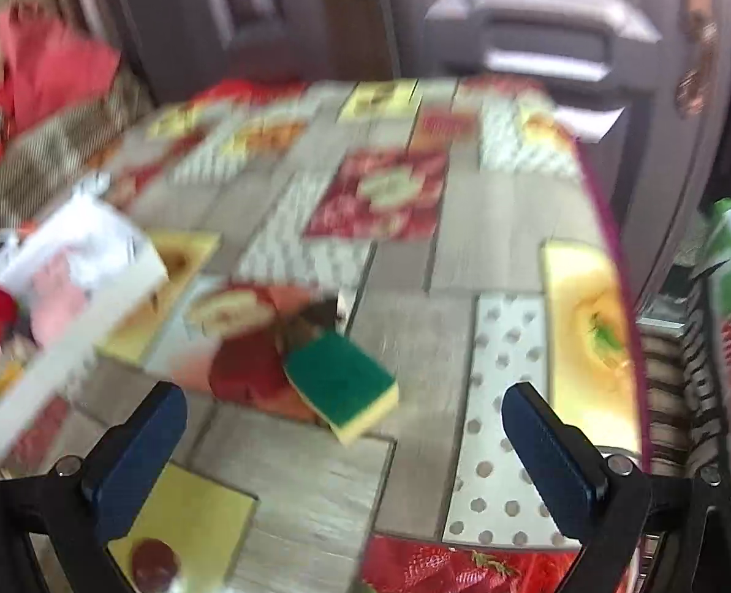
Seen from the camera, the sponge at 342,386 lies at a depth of 20.1cm.
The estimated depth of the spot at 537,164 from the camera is 33.6cm.
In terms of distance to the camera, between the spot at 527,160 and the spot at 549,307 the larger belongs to the spot at 527,160.
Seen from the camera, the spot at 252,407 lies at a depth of 22.8cm.
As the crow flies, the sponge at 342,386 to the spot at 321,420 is 3.4cm.
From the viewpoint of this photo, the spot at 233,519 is 18.1cm away.
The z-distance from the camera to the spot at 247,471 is 20.0cm.
